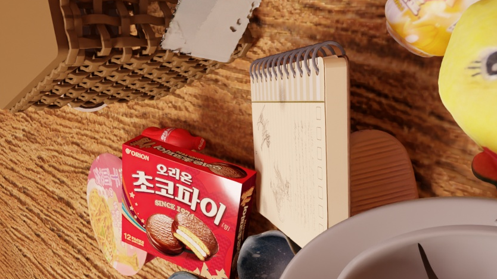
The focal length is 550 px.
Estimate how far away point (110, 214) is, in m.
0.758
